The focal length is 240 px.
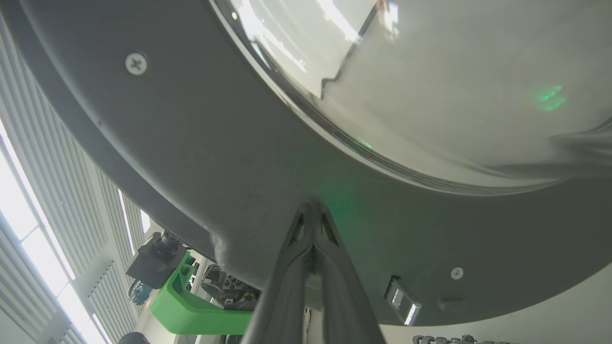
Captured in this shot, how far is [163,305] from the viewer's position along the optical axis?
18.4 cm
